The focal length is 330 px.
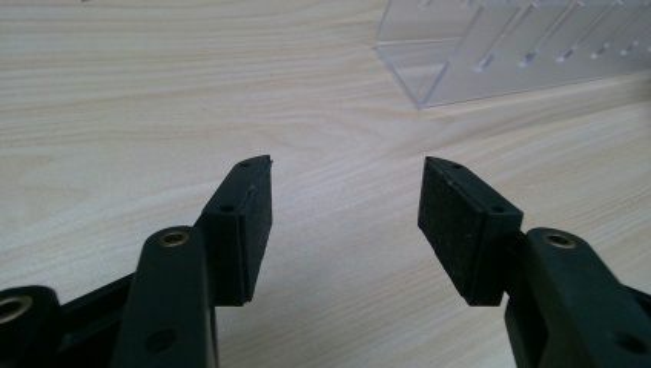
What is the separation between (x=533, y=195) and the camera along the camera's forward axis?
19.6 centimetres

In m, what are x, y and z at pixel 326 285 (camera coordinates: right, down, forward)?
(0.000, 0.043, 0.140)

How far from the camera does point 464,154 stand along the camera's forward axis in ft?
0.661

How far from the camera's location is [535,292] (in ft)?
0.208

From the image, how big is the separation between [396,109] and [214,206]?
159 millimetres

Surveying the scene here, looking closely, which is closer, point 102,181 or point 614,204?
point 102,181

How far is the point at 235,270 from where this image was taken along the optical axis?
0.079 metres

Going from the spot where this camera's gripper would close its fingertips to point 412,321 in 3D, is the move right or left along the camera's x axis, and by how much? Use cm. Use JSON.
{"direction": "right", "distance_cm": 2.6}

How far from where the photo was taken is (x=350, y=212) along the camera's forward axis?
0.162 metres

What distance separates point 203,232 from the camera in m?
0.075

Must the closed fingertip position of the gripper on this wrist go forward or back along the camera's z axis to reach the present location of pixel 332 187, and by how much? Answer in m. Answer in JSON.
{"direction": "forward", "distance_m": 0.056}

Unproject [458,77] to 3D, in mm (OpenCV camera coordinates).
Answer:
(79, -64, 198)

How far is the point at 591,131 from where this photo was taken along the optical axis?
24.5cm

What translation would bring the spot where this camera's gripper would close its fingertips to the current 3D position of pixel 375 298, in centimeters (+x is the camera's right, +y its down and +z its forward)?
(1.1, 4.7, 3.0)

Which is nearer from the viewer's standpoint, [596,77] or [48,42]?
[48,42]

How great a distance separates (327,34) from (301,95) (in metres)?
0.070

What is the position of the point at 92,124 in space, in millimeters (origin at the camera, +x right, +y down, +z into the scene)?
(-111, -28, 157)

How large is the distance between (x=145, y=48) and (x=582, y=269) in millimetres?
223

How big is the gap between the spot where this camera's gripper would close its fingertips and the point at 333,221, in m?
0.049

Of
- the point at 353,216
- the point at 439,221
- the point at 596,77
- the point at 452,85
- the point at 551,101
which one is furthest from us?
the point at 596,77

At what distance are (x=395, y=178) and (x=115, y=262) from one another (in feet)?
0.437

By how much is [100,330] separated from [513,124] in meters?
0.249

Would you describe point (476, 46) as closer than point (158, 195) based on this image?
No

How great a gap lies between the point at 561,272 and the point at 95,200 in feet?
0.523

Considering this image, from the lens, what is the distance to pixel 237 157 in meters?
0.165

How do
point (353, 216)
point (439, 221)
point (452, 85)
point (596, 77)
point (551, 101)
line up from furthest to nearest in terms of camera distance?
point (596, 77)
point (551, 101)
point (452, 85)
point (353, 216)
point (439, 221)

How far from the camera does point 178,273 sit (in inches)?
2.42
